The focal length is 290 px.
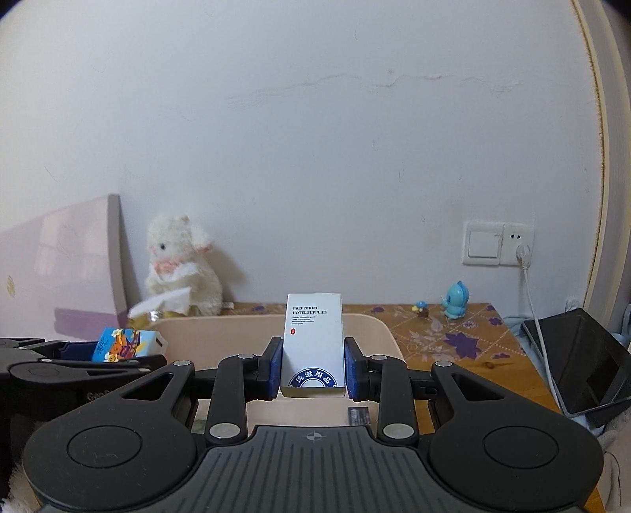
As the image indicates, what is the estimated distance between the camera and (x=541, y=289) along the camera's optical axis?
52.4 centimetres

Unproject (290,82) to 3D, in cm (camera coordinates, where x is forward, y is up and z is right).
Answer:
(46.8, 36.6, -3.9)

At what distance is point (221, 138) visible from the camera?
526 mm

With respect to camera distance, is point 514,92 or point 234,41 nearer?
point 514,92

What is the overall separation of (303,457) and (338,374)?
73mm

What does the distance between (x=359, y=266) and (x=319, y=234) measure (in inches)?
3.95

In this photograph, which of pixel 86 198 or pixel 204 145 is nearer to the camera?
pixel 204 145

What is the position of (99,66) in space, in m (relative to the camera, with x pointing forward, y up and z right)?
(0.481, 0.572, -0.573)

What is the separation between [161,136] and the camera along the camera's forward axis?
0.538 meters

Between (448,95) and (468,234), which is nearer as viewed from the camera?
(448,95)

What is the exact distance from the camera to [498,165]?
1.503ft

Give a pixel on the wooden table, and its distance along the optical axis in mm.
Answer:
[453, 335], 464 mm

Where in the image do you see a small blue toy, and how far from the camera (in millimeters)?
(457, 300), 497 millimeters

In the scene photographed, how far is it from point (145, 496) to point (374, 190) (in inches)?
21.45

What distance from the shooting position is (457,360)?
40.5 centimetres

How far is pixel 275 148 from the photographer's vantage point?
0.520m

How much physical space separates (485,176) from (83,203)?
93.4cm

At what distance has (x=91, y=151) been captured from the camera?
0.572 m

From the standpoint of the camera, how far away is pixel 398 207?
525 millimetres
